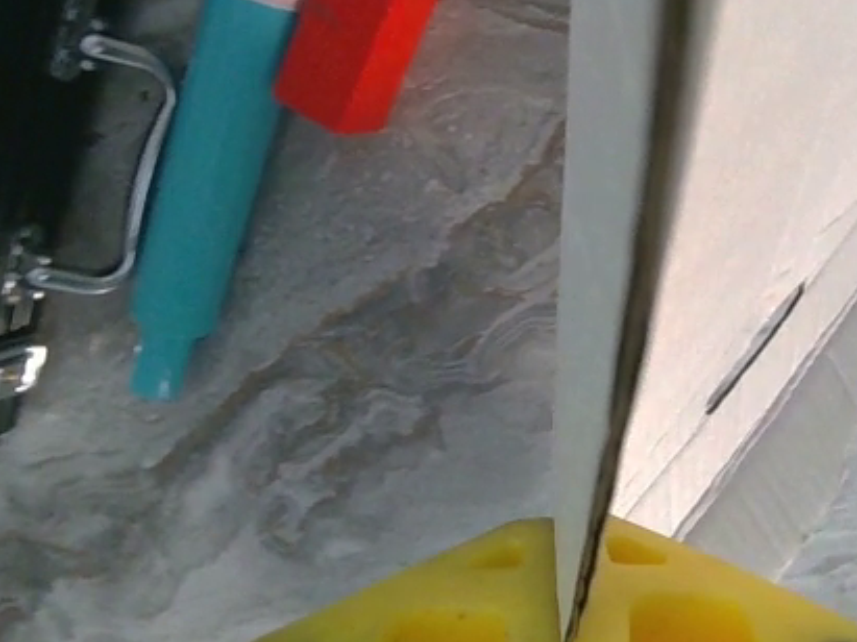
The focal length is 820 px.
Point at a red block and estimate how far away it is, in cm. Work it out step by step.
Pixel: (368, 3)
Endpoints: (299, 14), (409, 60)
Size in pixels = √((409 - 299)² + (60 - 14)²) = 119 px
Real size ≈ 3.9 cm
Depth = focal length · real size / size in pixels = 820 · 3.9 / 119 = 26.9 cm
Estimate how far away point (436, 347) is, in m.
0.31
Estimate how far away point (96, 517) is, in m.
0.37
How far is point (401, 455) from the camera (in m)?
0.32
